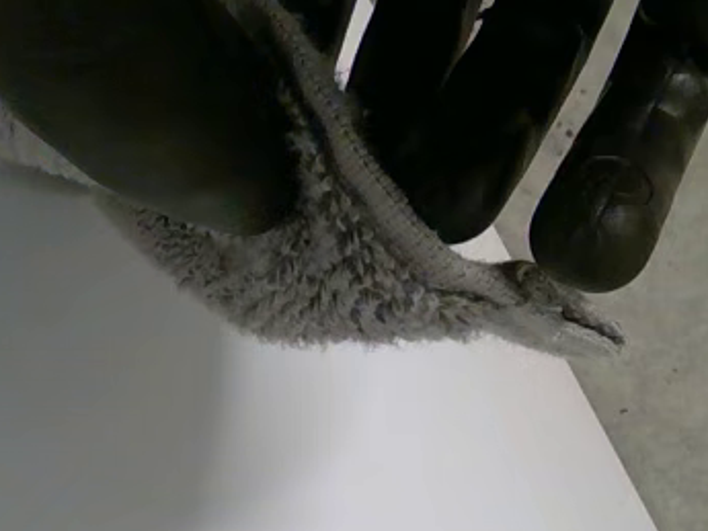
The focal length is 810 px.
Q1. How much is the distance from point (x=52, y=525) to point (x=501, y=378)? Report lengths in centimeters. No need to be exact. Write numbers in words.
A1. thirty-one centimetres

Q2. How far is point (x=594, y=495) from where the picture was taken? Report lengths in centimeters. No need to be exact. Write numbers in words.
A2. forty-six centimetres

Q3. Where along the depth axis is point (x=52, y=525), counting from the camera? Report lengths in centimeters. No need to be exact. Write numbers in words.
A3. sixteen centimetres

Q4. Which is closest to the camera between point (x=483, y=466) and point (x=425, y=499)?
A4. point (x=425, y=499)

